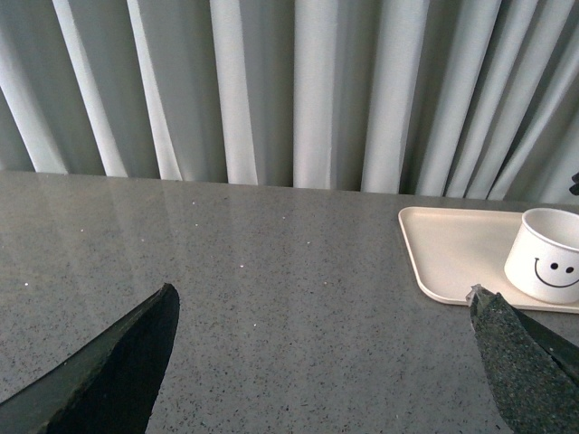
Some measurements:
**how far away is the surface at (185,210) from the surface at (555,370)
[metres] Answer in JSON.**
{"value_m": 0.598}

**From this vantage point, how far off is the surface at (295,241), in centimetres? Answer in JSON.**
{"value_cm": 54.0}

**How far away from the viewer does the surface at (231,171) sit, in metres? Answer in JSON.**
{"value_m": 0.695}

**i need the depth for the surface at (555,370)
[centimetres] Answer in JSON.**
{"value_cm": 7.0}

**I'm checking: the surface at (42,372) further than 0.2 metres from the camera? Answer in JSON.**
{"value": true}

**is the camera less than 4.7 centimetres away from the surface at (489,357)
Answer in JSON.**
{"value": false}

